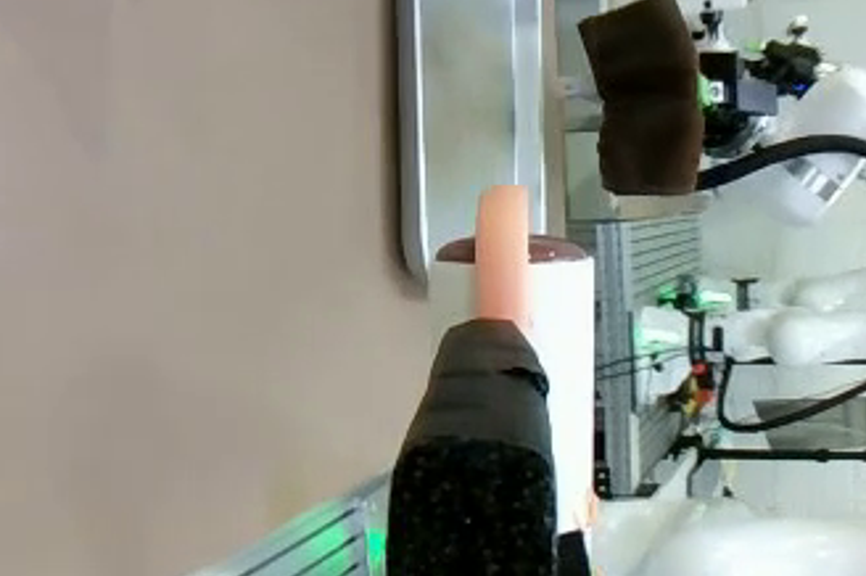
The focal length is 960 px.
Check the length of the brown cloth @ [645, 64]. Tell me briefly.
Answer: Probably 0.149 m.
